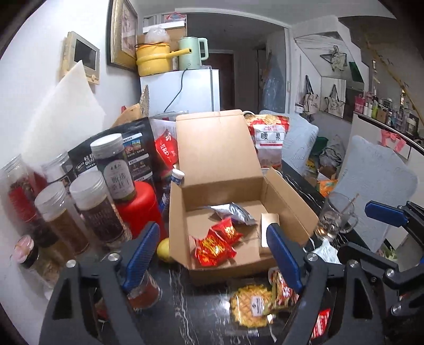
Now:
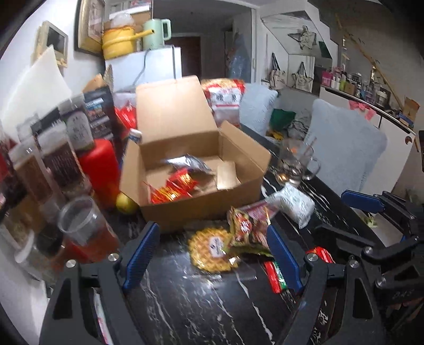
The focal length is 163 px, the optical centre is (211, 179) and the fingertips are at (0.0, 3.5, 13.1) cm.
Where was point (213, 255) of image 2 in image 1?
[253, 314]
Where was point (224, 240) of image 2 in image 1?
[264, 300]
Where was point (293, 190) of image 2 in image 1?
[331, 250]
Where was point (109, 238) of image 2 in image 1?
[152, 291]
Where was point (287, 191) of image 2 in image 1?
[326, 251]
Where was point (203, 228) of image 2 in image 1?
[245, 285]
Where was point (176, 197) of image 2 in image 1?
[220, 252]
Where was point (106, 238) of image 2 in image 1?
[149, 292]
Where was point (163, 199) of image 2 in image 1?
[207, 253]
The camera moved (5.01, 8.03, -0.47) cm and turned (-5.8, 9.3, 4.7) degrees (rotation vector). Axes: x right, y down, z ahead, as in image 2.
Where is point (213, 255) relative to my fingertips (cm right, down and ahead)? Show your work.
Same point in image 1: (253, 314)
Lens distortion: too large to triangulate
Depth by eye ≈ 22.8 cm
Right of the camera ≈ 0.3 cm
Down from the camera ≈ 11.5 cm
From the fingertips = (right, down, depth) - fingertips = (0.3, 11.5, 22.8) - (0.0, 3.5, 13.1) = (0.3, 8.0, 9.7) cm
Between the fingers? no
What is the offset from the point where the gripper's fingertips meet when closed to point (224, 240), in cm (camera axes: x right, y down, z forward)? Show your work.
Same point in image 1: (264, 300)
Lens distortion: too large to triangulate
Depth by eye ≈ 25.6 cm
Right of the camera ≈ 2.1 cm
Down from the camera ≈ 10.0 cm
From the fingertips = (right, down, depth) - fingertips = (2.1, 10.0, 25.6) - (0.0, 3.5, 13.1) = (2.1, 6.5, 12.5) cm
Between the fingers? no
